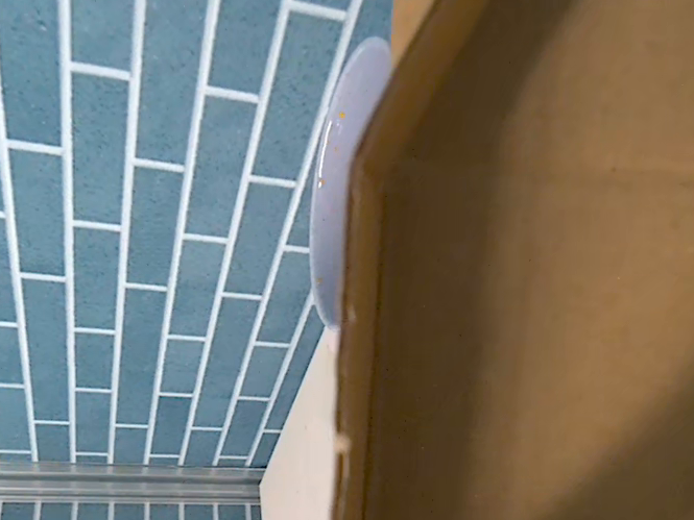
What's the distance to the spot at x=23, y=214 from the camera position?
526 millimeters
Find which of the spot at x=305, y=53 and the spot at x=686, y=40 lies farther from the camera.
the spot at x=305, y=53
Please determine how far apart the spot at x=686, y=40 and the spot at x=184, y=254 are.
498 millimeters
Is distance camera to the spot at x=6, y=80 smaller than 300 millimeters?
no
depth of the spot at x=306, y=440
636 millimeters
